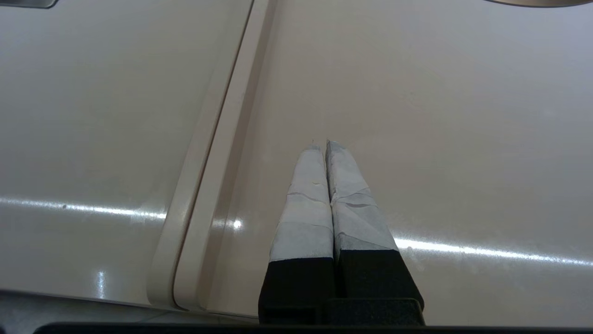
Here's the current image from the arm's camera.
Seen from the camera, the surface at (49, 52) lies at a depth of 29.8 cm.
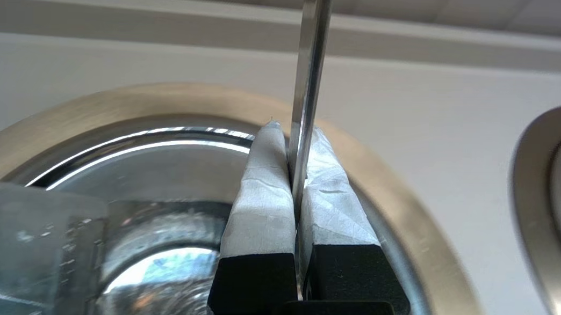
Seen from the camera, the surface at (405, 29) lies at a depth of 29.6 cm.
